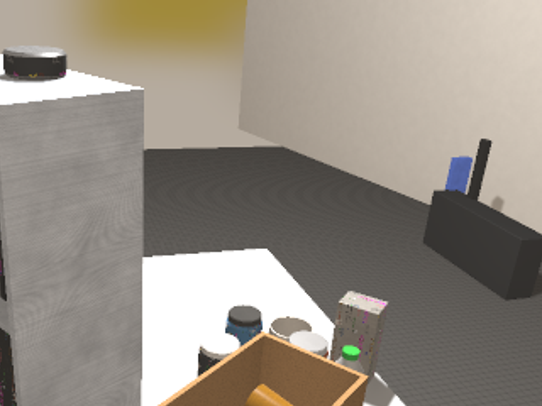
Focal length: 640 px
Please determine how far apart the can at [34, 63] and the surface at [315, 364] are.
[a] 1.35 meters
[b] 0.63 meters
b
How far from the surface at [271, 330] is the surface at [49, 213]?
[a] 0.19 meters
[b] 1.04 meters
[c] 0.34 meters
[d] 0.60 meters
d
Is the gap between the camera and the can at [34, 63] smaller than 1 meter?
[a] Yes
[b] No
a
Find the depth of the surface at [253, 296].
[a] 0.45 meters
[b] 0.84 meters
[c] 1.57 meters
c
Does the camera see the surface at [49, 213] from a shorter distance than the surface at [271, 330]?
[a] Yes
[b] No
a
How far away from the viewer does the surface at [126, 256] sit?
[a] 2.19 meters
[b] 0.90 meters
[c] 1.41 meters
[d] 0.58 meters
b
